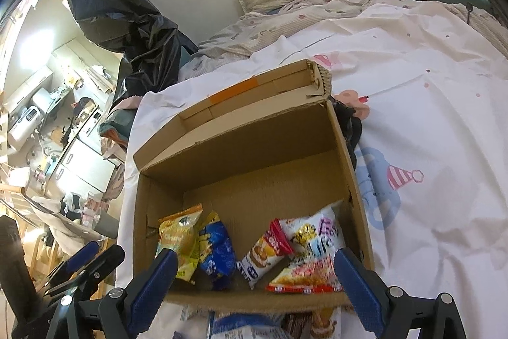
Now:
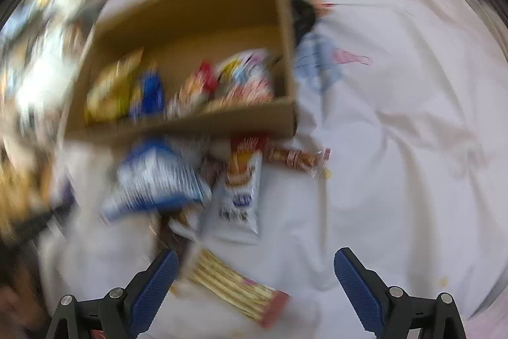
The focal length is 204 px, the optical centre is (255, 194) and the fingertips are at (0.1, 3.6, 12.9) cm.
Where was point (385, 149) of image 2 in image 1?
[442, 271]
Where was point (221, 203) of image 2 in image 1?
out of view
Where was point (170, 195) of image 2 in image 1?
out of view
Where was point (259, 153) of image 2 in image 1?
[339, 308]
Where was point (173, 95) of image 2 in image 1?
[245, 252]
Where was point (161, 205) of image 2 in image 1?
out of view
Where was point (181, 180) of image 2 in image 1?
out of view
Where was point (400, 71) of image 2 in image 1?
[449, 178]
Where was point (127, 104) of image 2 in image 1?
[198, 261]
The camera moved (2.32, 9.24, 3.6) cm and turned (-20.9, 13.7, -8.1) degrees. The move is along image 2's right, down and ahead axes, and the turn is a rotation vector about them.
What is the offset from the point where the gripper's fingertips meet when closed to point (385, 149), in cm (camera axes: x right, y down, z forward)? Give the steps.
Same point in image 1: (442, 271)
Lens distortion: too large to triangulate
Depth ≈ 16.9 cm
Right of the camera ≈ 12.9 cm
Down from the camera ≈ -4.5 cm
Offset = (right, down, depth) - fingertips = (12.9, -4.5, 16.9) - (0.1, 3.6, 12.9) = (12.8, -8.1, 4.0) cm
If I closed now, would that point be between the fingertips? no
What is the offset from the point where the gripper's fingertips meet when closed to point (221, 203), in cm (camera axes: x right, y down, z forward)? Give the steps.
Same point in image 1: out of view, so can't triangulate
Depth ≈ 18.8 cm
Right of the camera = (x - centre x) * depth / focal length = (221 - 255) * 18.8 / 204 = -3.1 cm
Down from the camera = (y - centre y) * depth / focal length = (203 - 194) * 18.8 / 204 = 0.8 cm
Offset = (right, down, depth) - fingertips = (-3.1, 0.8, 18.8) - (0.1, 3.6, 12.9) = (-3.2, -2.8, 5.9) cm
If I closed now, would that point be between the fingertips? no
